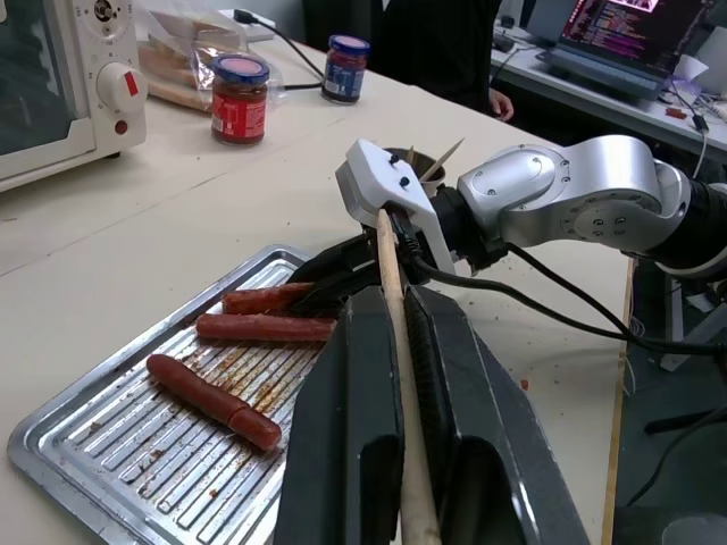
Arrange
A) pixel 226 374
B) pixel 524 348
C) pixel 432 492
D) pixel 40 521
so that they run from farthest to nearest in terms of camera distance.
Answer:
pixel 524 348, pixel 226 374, pixel 40 521, pixel 432 492

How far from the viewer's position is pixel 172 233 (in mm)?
379

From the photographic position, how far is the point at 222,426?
9.88 inches

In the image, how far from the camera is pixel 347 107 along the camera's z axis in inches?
27.25

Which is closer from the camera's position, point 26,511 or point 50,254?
point 26,511

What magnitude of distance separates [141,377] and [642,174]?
0.33 metres

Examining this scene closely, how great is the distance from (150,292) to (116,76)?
0.20 meters

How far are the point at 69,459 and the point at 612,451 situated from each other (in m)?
0.33

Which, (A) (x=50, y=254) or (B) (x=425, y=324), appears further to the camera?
(A) (x=50, y=254)

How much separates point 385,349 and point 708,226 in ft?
1.08

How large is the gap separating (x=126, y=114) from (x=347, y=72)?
14.06 inches

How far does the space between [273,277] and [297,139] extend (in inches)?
10.75

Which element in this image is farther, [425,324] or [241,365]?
[241,365]

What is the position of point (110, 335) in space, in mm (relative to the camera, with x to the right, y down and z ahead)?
(-158, 39, 283)

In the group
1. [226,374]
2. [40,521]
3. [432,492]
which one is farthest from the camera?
[226,374]

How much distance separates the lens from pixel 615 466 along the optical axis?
0.30m

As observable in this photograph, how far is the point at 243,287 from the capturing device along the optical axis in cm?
34.2

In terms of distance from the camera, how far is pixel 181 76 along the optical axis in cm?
54.0

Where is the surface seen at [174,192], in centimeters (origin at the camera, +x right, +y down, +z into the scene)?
(-17.7, -7.8, 42.6)

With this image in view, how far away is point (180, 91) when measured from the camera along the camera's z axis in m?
0.55

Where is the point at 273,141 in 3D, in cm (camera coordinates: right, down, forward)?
(-10.7, -16.2, 54.7)

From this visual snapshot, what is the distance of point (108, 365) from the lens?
26.0 centimetres

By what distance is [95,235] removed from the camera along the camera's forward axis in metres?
0.36
